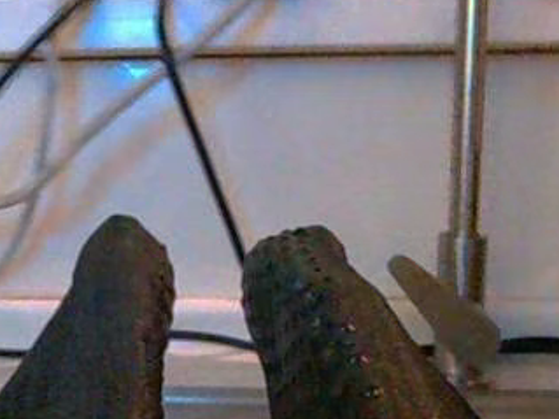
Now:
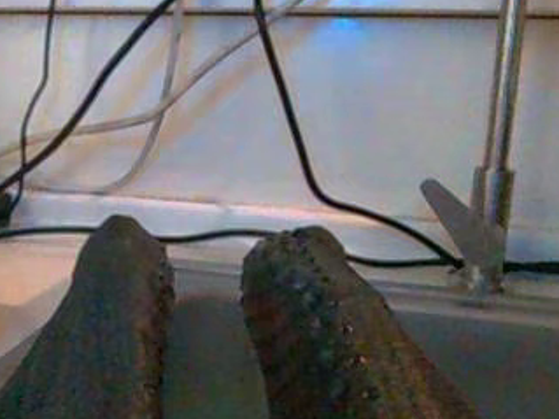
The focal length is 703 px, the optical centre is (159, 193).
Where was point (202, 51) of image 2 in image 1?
[88, 105]
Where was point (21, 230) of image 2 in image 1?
out of view
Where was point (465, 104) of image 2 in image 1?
[413, 157]
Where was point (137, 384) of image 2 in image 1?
on the gripper
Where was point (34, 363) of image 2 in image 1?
on the gripper
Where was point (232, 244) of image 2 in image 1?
hidden
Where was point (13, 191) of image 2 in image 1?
out of view
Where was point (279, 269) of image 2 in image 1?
on the gripper
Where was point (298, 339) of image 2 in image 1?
on the gripper
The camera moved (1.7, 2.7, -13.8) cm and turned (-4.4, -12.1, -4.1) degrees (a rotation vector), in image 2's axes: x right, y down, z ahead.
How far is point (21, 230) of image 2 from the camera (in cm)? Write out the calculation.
Same point in image 1: out of view, so can't triangulate
Depth ≈ 61.0 cm
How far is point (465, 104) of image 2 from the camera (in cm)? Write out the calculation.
Same point in image 1: (413, 157)
Lens distortion: small
Corrected for the turn = (413, 157) rotated by (4.4, 12.1, 4.1) degrees = (604, 122)
Parallax in x = 604 - 465 = 139 px
Pixels from centre = 604 - 159 = 445 px
Depth = (focal length * move right - pixels from centre * move ahead) / parallax = (703 * 1.7 - 445 * (-13.8)) / 139 = (1195.1 - (-6141)) / 139 = 7336.1 / 139 = 52.8 cm
